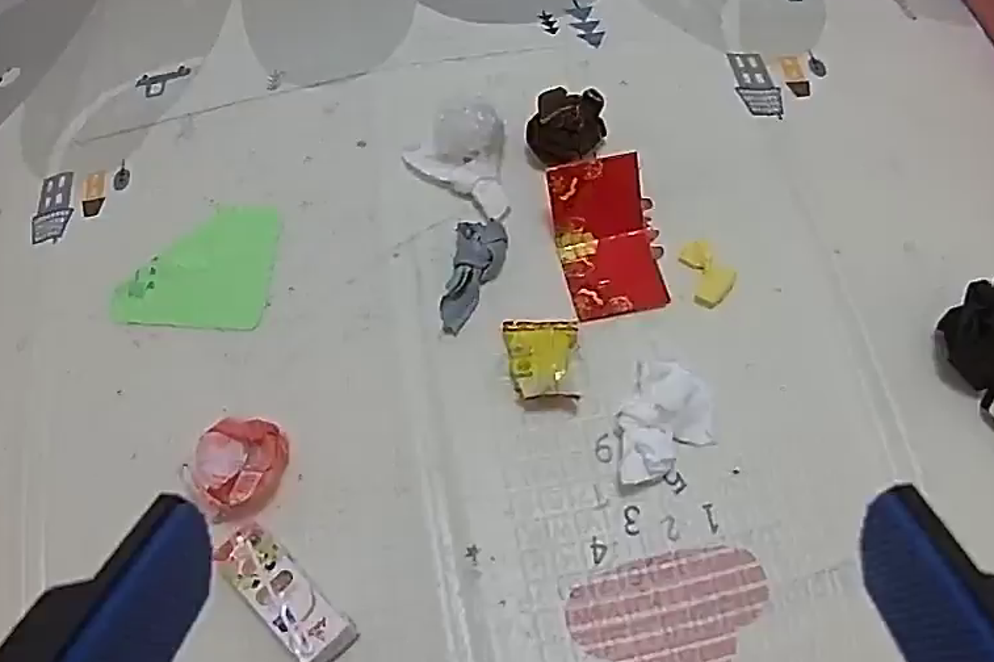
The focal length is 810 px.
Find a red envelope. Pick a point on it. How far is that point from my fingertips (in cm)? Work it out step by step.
Where the fingertips would meet: pixel (531, 485), depth ≈ 13.1 cm
Red envelope: pixel (598, 209), depth ≈ 76.1 cm
Forward = object depth − fingertip depth = 76.1 − 13.1 = 63.0 cm
Right of the fingertips ≈ 6.2 cm
Down from the fingertips ≈ -9.7 cm
Straight-line distance = √(forward² + right² + down²) = √(63.0² + 6.2² + (-9.7)²) = 64.0 cm
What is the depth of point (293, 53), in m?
0.926
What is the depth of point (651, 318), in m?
0.732
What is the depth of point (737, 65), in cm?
89.9
